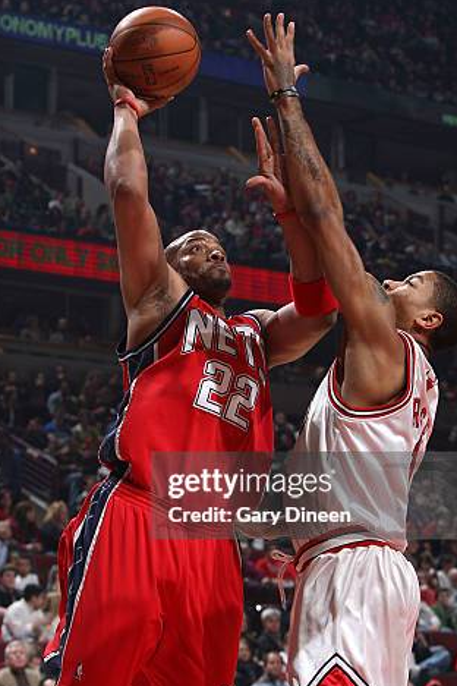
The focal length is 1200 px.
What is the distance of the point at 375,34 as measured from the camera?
3111 centimetres

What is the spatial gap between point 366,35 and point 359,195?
5.06 metres

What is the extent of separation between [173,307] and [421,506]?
481 inches

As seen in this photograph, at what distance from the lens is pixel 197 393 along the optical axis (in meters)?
4.03

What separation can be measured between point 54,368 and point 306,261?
53.6 ft

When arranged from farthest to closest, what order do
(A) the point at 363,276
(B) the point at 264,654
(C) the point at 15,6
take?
(C) the point at 15,6 > (B) the point at 264,654 > (A) the point at 363,276

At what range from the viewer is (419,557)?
14863 mm

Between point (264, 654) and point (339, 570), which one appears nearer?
point (339, 570)

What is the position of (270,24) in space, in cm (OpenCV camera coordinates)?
(14, -108, 409)

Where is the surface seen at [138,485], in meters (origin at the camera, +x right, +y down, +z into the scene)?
(-0.30, 0.47, 3.97)

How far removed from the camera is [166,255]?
4.35 metres

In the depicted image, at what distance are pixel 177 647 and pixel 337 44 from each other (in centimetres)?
2780

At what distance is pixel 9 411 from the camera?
58.1ft

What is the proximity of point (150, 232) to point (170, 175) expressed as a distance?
2080 cm

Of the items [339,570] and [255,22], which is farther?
[255,22]

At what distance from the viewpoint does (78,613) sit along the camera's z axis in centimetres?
380

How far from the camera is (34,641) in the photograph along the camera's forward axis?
32.2 feet

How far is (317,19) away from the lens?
3047cm

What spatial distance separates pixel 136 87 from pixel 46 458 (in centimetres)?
1228

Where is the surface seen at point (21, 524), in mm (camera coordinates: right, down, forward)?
(-2257, 1970, 13081)

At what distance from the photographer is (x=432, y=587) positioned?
13.4m

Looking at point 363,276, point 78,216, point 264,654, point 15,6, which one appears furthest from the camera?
point 15,6
